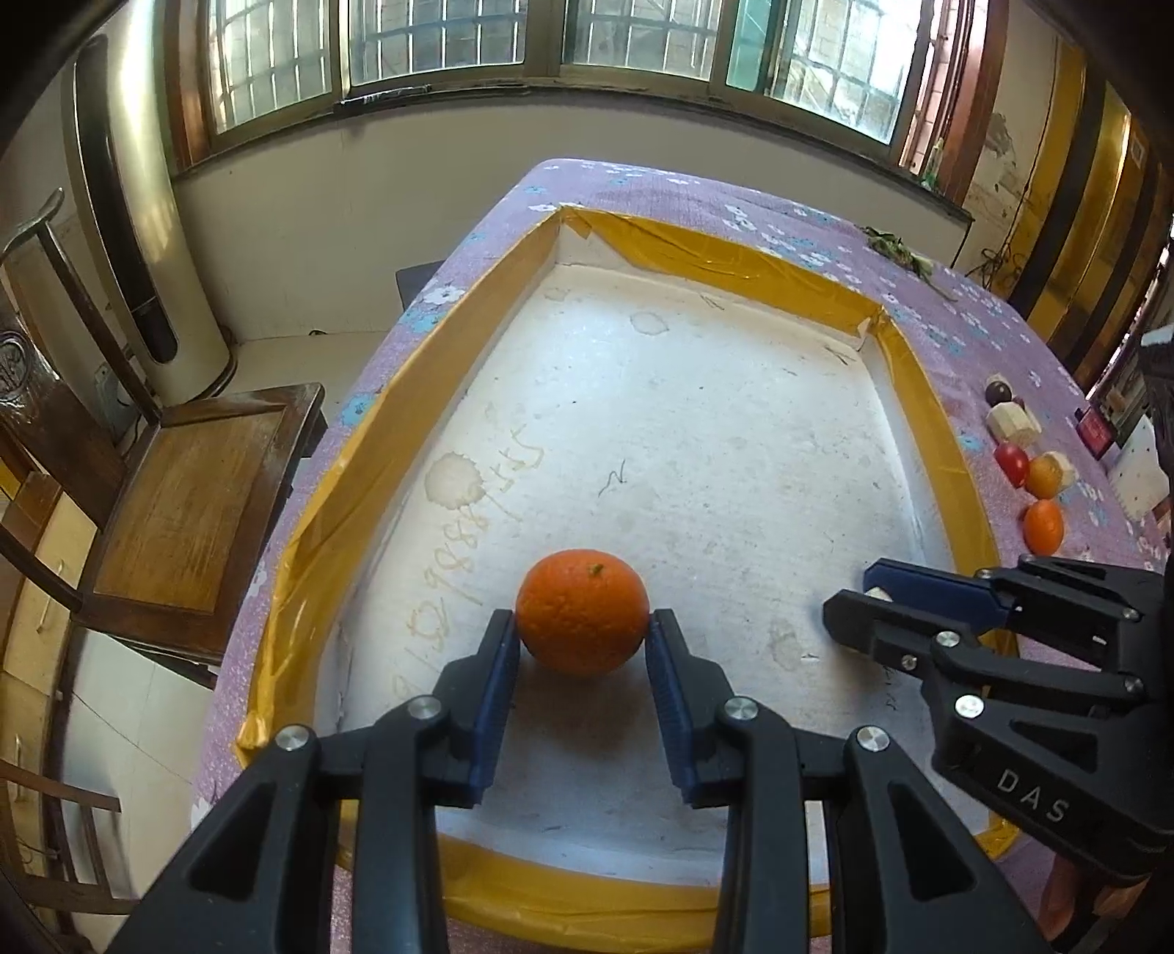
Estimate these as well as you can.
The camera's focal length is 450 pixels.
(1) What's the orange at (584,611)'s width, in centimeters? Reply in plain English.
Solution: In reality, the orange at (584,611) is 3.4 centimeters wide.
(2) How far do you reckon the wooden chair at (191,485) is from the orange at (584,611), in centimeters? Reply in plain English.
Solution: The straight-line distance between the wooden chair at (191,485) and the orange at (584,611) is 67.4 centimeters.
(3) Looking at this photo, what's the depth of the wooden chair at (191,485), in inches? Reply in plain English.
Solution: The depth of the wooden chair at (191,485) is 18.6 inches.
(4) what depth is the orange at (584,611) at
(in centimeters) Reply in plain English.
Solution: The orange at (584,611) has a depth from the camera of 10.4 centimeters.
